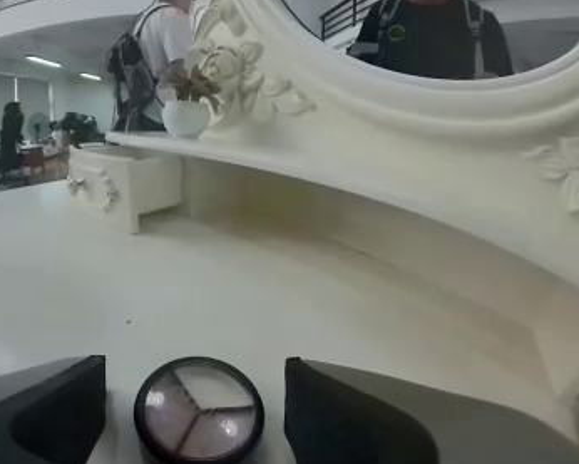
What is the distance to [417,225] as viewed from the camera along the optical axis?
0.789 ft

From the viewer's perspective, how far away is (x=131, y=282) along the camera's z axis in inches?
5.75

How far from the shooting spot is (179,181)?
0.253 meters

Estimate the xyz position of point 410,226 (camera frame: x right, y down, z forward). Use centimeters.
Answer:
(11.4, -0.5, 24.4)

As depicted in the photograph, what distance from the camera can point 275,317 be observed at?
0.155 meters

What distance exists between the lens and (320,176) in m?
0.175

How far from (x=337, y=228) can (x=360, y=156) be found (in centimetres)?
7.8

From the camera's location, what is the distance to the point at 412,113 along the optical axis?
8.89 inches

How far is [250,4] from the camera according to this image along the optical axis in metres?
0.253

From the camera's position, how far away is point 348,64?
240 mm

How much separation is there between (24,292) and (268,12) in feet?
1.222

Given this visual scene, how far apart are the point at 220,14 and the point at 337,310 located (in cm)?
38.6

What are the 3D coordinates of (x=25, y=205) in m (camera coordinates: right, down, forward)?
(-0.335, -0.037, 0.210)

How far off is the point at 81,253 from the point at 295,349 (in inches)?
7.01

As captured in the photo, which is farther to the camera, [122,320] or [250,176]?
[250,176]

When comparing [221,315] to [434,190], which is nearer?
[221,315]

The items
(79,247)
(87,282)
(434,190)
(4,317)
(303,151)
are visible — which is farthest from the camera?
(303,151)

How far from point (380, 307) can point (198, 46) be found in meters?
0.395

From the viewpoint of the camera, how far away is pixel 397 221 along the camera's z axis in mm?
249

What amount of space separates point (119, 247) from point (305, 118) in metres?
0.242

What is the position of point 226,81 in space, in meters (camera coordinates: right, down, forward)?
(-0.071, -0.199, 0.297)

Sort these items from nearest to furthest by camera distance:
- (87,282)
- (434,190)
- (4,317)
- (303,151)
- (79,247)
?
(4,317)
(87,282)
(79,247)
(434,190)
(303,151)

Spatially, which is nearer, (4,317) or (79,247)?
(4,317)
